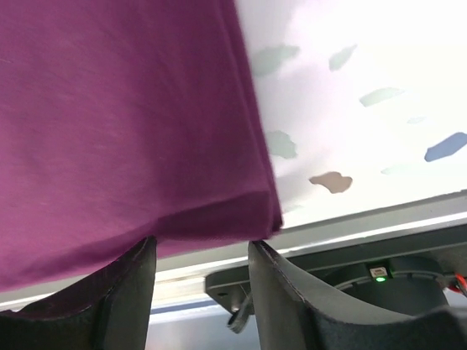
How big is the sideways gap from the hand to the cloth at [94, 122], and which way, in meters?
0.033 m left, approximately.
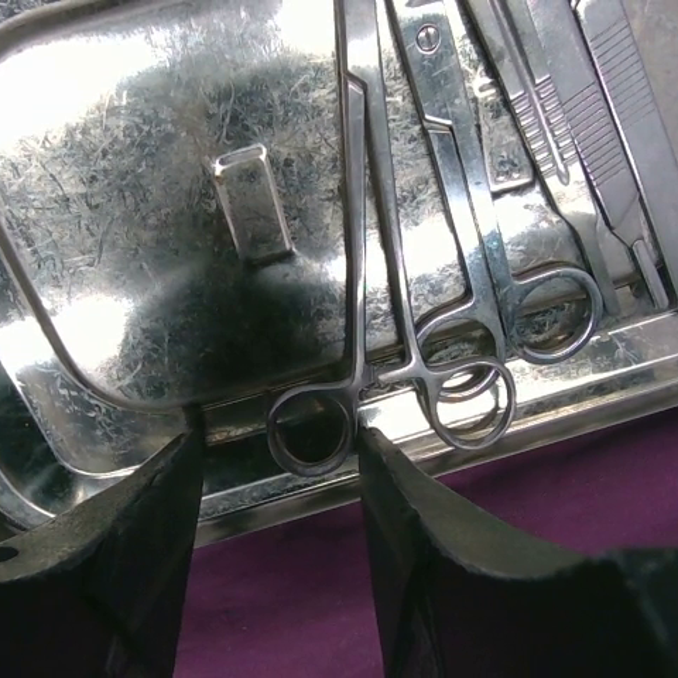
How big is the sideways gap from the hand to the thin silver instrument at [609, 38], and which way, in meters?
0.073 m right, approximately.
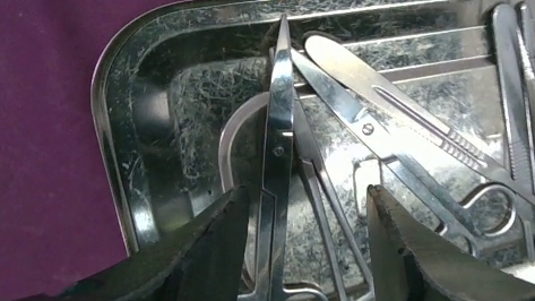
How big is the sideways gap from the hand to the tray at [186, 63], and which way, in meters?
0.042 m left, approximately.
